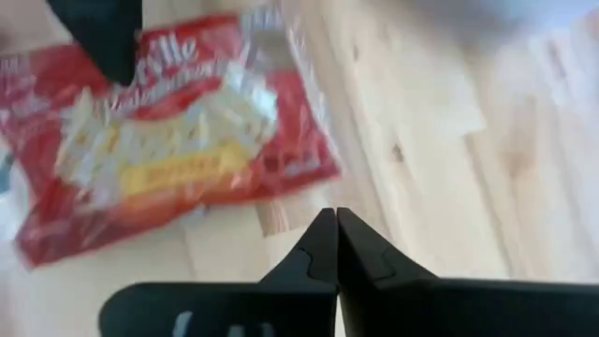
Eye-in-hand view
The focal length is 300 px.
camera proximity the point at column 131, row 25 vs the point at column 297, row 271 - the point at column 297, row 271
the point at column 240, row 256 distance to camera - 7.0 inches
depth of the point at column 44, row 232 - 5.1 inches
